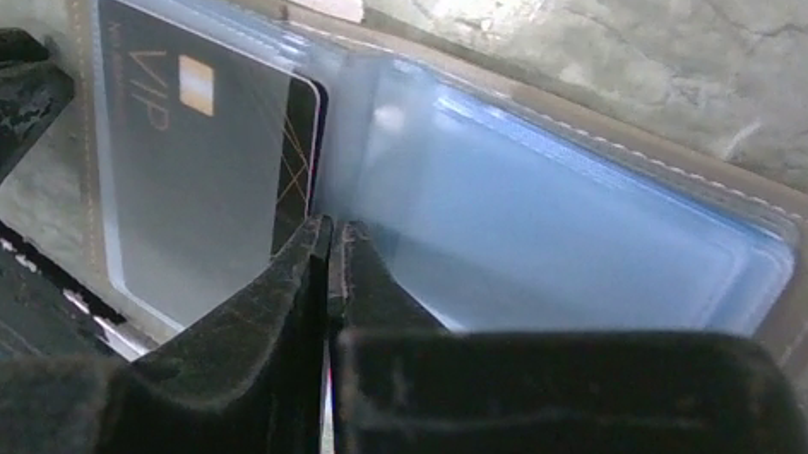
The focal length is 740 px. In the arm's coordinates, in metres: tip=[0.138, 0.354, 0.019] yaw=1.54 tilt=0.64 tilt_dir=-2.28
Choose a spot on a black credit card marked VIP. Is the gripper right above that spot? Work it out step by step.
Black credit card marked VIP: pixel (197, 167)
Going straight down, the gripper lands at: (357, 217)
Gap right in the picture ≈ -0.040 m
Gap up in the picture ≈ 0.002 m
Picture right, in the arm's axes = (cos(yaw), sin(yaw)) = (cos(1.54), sin(1.54)) = (0.031, 1.000)
Picture up, in the arm's axes = (-sin(yaw), cos(yaw)) = (-1.000, 0.031)
Move = gap right × picture right + gap up × picture up = -0.040 × (0.031, 1.000) + 0.002 × (-1.000, 0.031) = (-0.003, -0.040) m
Target = tip + move = (0.138, 0.354) + (-0.003, -0.040) = (0.135, 0.314) m
Length of the move = √((-0.003)² + (-0.040)²) = 0.040 m
Lined up (within 0.02 m)? 0.040 ≥ 0.02, so no
